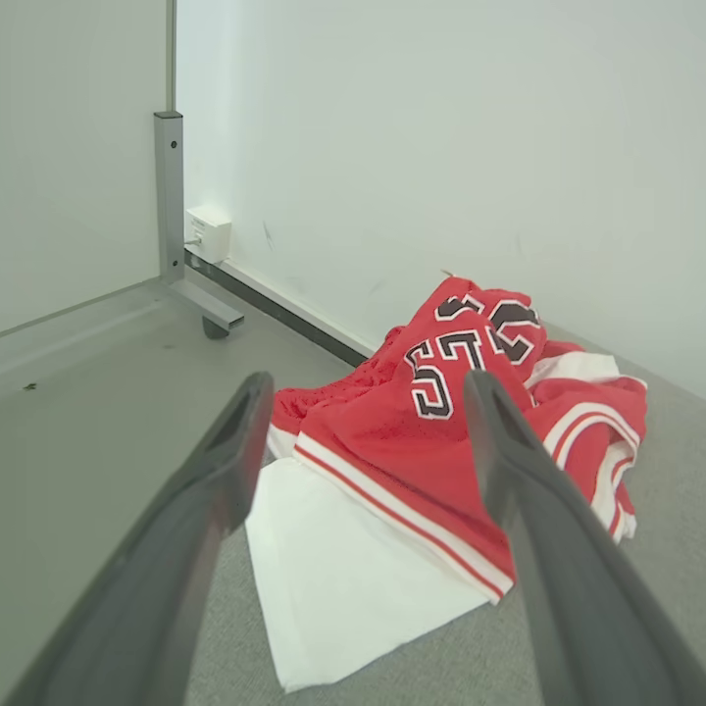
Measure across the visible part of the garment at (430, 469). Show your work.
Real size ≈ 19.6 cm
Endpoints: (374, 355), (496, 601)
Size in pixels = sqrt((496 - 374)^2 + (601 - 355)^2) = 275 px
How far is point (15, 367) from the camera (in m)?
0.868
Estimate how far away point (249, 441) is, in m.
0.089
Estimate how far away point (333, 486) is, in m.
0.317
